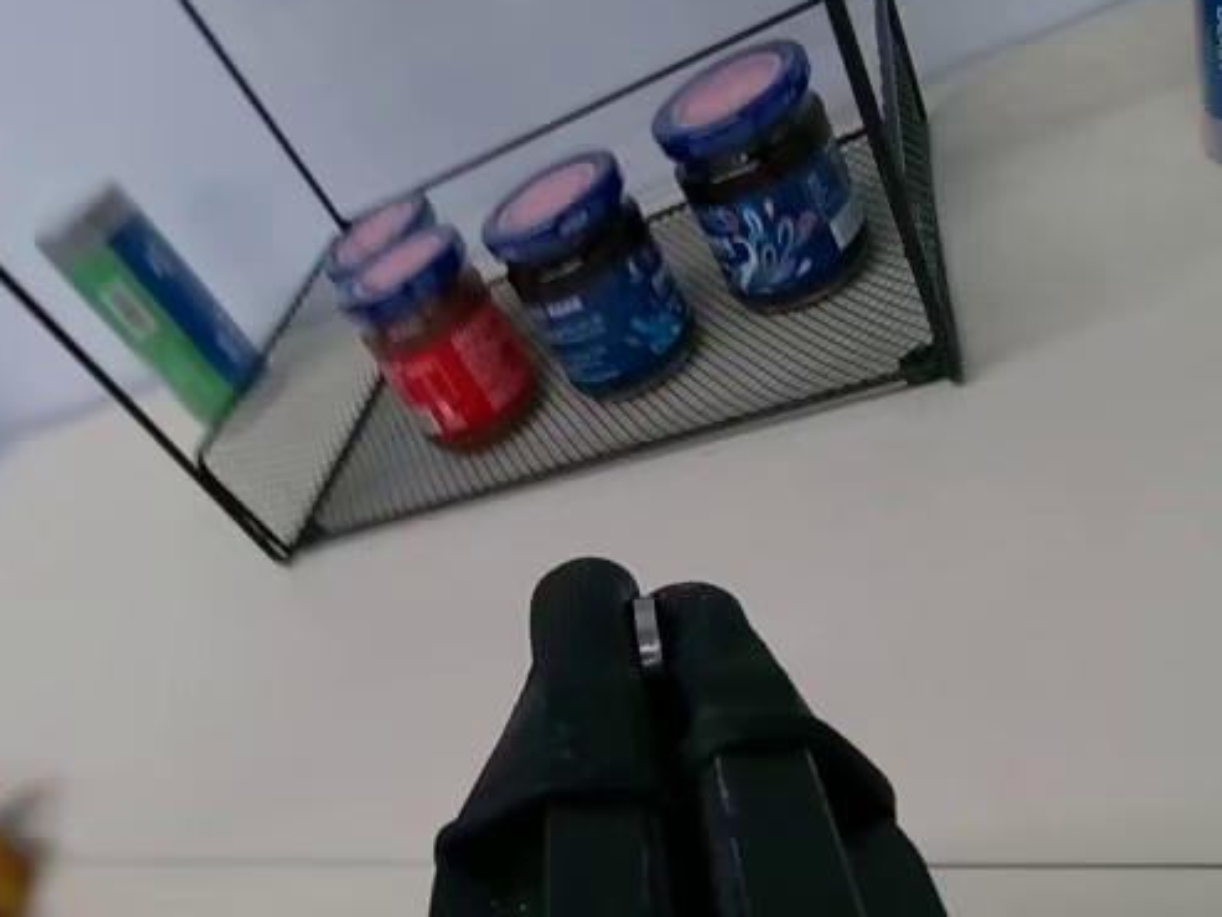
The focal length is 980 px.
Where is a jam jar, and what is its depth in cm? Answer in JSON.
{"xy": [744, 132], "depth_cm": 33.4}
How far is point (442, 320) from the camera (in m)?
0.389
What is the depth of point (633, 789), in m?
0.063
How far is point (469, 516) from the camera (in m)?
0.398
